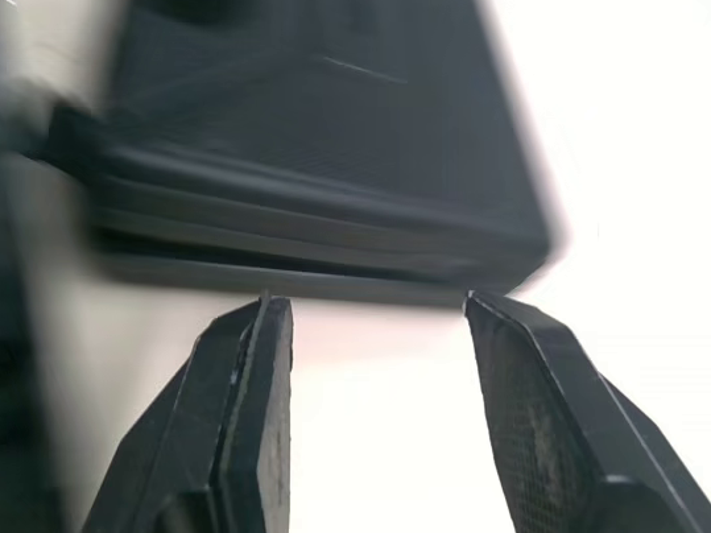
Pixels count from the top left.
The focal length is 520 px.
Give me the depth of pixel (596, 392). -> 6.4 centimetres
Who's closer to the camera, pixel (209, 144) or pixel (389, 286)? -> pixel (209, 144)
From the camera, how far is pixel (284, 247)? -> 17.7 centimetres
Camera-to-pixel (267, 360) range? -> 6.9 centimetres
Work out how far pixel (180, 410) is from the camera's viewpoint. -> 6.2 centimetres
